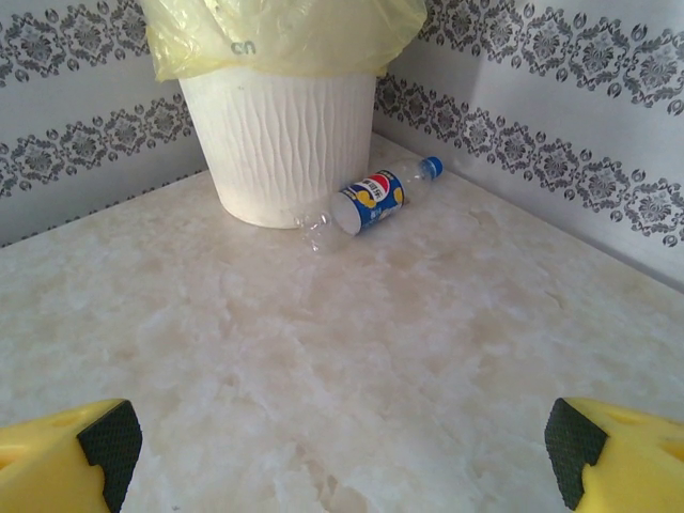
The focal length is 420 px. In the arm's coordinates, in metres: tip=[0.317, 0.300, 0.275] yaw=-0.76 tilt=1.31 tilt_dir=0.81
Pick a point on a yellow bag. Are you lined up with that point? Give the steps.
Yellow bag: pixel (278, 32)
Going straight down, the gripper lands: below the picture
Gap right in the picture ≈ -0.056 m
Gap up in the picture ≈ 0.371 m
Picture right, in the arm's axes = (cos(yaw), sin(yaw)) = (cos(-0.76), sin(-0.76)) = (0.725, -0.689)
Picture up, in the arm's axes = (-sin(yaw), cos(yaw)) = (0.689, 0.725)
Move = gap right × picture right + gap up × picture up = -0.056 × (0.725, -0.689) + 0.371 × (0.689, 0.725) = (0.215, 0.308) m
Goal = tip + move = (0.317, 0.300) + (0.215, 0.308) = (0.532, 0.608) m
Length of the move = √(0.215² + 0.308²) = 0.376 m
Lined up (within 0.02 m)? 0.376 ≥ 0.02, so no
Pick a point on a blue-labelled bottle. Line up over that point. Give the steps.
Blue-labelled bottle: pixel (374, 198)
Going straight down, the gripper lands: below the picture
Gap right in the picture ≈ 0.038 m
Gap up in the picture ≈ 0.395 m
Picture right, in the arm's axes = (cos(yaw), sin(yaw)) = (cos(-0.76), sin(-0.76)) = (0.725, -0.689)
Picture up, in the arm's axes = (-sin(yaw), cos(yaw)) = (0.689, 0.725)
Move = gap right × picture right + gap up × picture up = 0.038 × (0.725, -0.689) + 0.395 × (0.689, 0.725) = (0.300, 0.260) m
Goal = tip + move = (0.317, 0.300) + (0.300, 0.260) = (0.617, 0.560) m
Length of the move = √(0.300² + 0.260²) = 0.397 m
Already lined up (within 0.02 m)? 0.397 ≥ 0.02, so no
